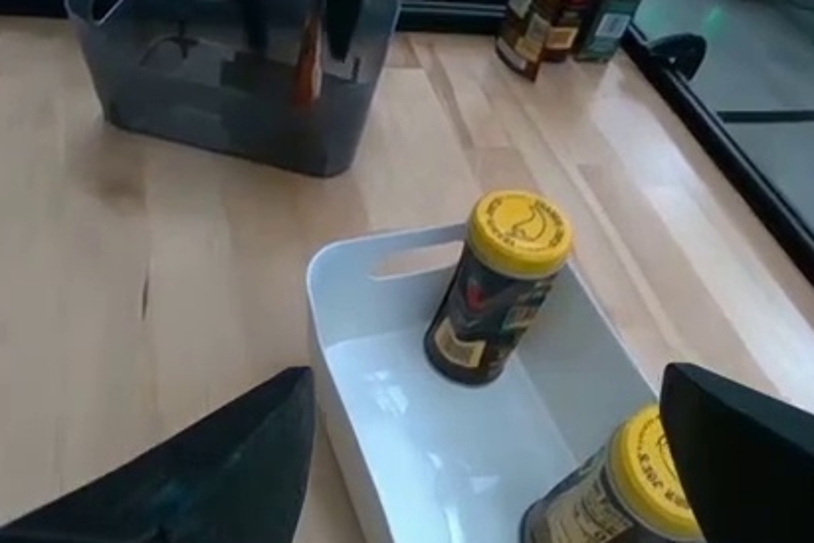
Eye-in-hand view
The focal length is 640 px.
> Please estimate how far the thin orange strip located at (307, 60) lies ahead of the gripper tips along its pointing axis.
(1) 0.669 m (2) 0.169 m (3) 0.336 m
(3) 0.336 m
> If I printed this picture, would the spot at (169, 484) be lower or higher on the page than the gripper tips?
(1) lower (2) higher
(1) lower
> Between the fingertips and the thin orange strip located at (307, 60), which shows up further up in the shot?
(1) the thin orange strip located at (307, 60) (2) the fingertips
(1) the thin orange strip located at (307, 60)
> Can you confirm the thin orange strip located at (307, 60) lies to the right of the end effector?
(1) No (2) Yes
(1) No
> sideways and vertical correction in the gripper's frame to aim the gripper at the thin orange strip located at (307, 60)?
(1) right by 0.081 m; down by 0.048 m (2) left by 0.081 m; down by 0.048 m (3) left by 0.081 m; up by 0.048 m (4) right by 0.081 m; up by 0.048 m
(3) left by 0.081 m; up by 0.048 m
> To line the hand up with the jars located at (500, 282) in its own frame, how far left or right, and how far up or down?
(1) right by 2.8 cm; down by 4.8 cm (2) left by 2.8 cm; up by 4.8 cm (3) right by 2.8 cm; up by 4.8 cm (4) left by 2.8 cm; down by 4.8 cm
(1) right by 2.8 cm; down by 4.8 cm
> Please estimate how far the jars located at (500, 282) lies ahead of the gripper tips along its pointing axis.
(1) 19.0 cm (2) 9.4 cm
(1) 19.0 cm
